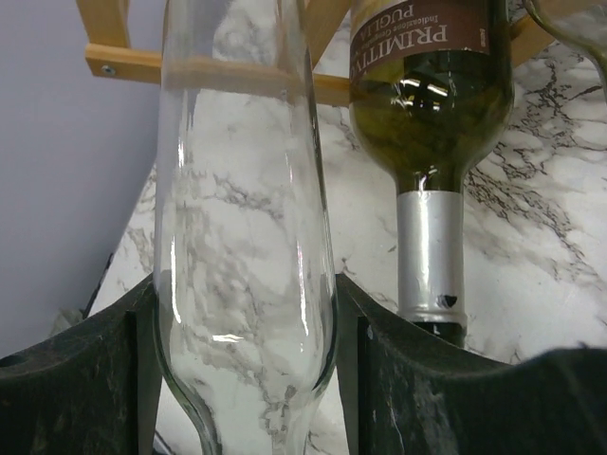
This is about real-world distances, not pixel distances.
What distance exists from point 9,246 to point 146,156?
171 millimetres

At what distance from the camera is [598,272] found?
9.03 inches

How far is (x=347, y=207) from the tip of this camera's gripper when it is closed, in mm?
172

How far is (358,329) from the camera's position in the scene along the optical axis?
0.319 ft

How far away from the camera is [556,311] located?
0.23 meters

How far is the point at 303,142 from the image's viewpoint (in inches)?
5.14

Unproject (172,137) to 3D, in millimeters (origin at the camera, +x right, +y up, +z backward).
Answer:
(-42, 28, -127)

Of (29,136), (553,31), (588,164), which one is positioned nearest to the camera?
(553,31)

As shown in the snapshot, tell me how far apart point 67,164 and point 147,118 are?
99 millimetres

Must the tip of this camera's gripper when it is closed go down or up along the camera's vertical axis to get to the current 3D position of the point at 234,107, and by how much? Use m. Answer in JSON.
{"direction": "up", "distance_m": 0.058}

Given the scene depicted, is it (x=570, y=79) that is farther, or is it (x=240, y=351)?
(x=570, y=79)

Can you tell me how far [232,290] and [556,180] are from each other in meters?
0.22

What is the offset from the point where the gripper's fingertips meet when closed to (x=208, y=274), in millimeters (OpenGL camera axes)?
(-8, 7, 36)

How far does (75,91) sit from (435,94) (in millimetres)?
347

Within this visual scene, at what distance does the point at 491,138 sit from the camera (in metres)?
0.20

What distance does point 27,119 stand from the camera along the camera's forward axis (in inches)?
13.96

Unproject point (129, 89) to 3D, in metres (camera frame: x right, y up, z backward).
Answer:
(-0.184, 0.146, -0.420)

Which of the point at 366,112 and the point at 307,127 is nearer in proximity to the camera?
the point at 307,127

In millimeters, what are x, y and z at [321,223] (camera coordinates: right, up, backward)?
(5, 1, -127)

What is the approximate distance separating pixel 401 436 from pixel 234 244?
0.07 meters

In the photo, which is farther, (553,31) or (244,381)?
(553,31)

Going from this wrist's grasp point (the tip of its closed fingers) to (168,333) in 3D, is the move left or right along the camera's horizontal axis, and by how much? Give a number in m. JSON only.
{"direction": "left", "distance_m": 0.018}

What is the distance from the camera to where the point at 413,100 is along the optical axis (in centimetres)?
18.6

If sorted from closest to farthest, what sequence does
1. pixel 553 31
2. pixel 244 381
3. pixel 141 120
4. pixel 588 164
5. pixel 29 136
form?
1. pixel 244 381
2. pixel 553 31
3. pixel 588 164
4. pixel 29 136
5. pixel 141 120

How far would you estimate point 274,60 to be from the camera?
136 mm

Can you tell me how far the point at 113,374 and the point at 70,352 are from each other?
1.1 cm

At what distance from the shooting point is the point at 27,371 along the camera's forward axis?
6.0 centimetres
